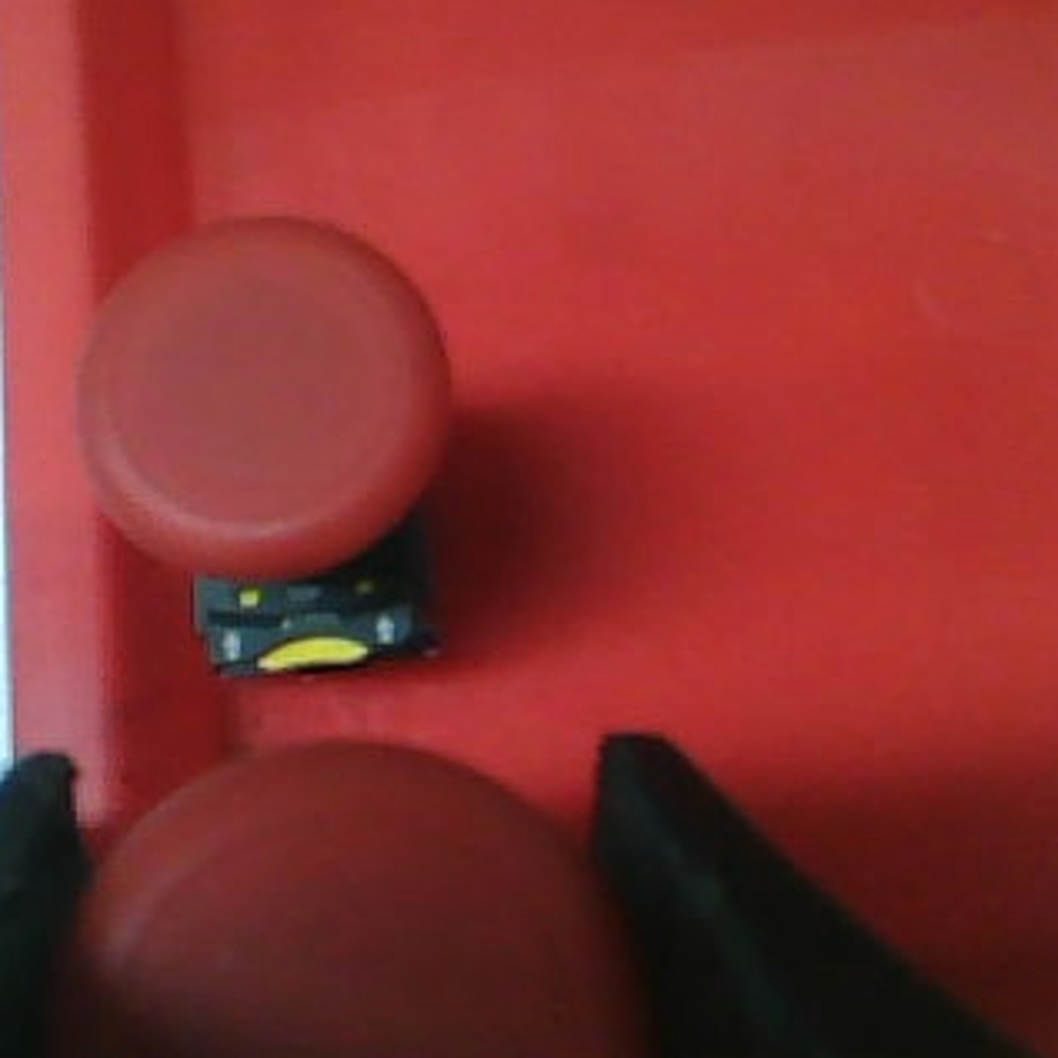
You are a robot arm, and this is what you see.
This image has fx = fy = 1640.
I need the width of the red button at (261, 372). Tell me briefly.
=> Roughly 37 mm.
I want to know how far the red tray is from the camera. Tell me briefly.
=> I'd say 252 mm.
